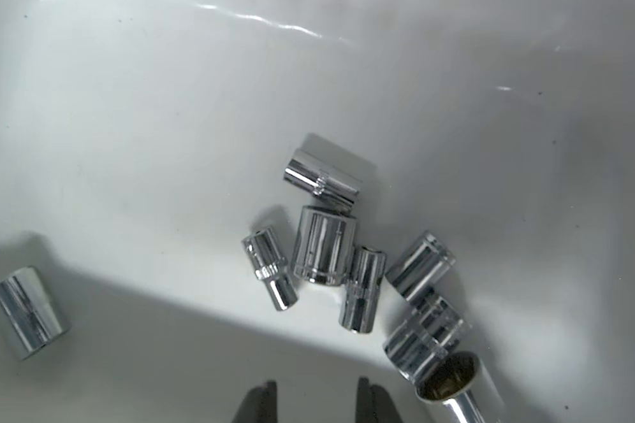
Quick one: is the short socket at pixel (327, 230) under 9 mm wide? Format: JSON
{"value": false}
